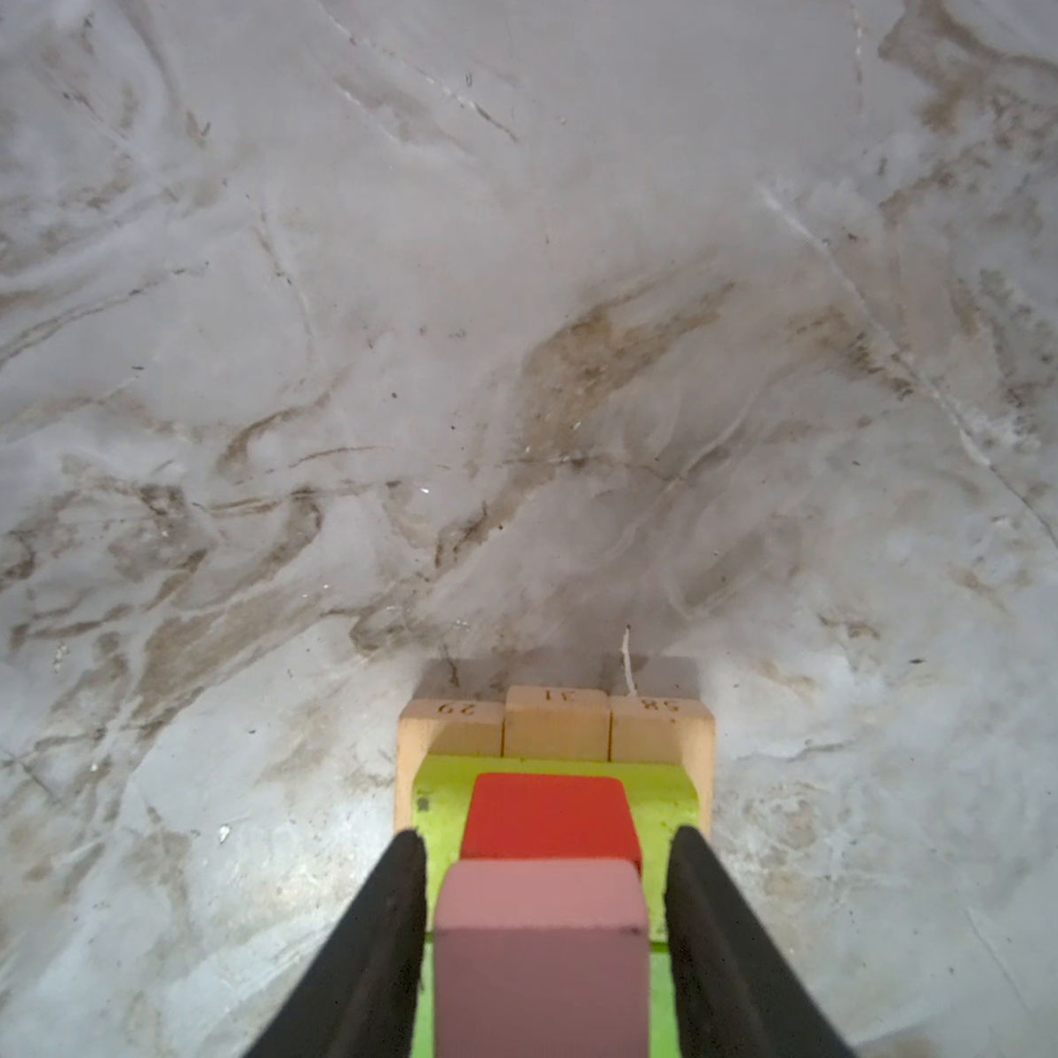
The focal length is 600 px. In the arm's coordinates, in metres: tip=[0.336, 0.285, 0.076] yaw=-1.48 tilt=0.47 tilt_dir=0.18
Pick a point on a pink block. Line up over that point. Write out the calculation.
Pink block: at (539, 926)
Where the gripper would land: (540, 864)
Gap right in the image ≈ 0.001 m
Gap up in the image ≈ 0.000 m
Image right, in the arm's axes = (cos(yaw), sin(yaw)) = (cos(-1.48), sin(-1.48)) = (0.091, -0.996)
Image up, in the arm's axes = (-sin(yaw), cos(yaw)) = (0.996, 0.091)
Move = gap right × image right + gap up × image up = 0.001 × (0.091, -0.996) + 0.000 × (0.996, 0.091) = (0.000, -0.001) m
New position = tip + move = (0.336, 0.285) + (0.000, -0.001) = (0.336, 0.284) m
Length of the move = √(0.000² + (-0.001)²) = 0.001 m
Lined up to begin with (within 0.02 m)? 0.001 < 0.02, so yes
